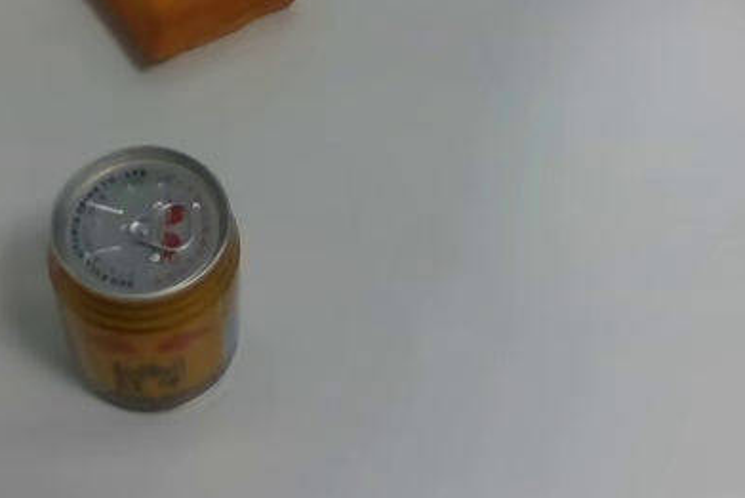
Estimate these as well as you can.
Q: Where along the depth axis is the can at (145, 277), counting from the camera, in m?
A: 0.373
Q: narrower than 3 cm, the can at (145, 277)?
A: no
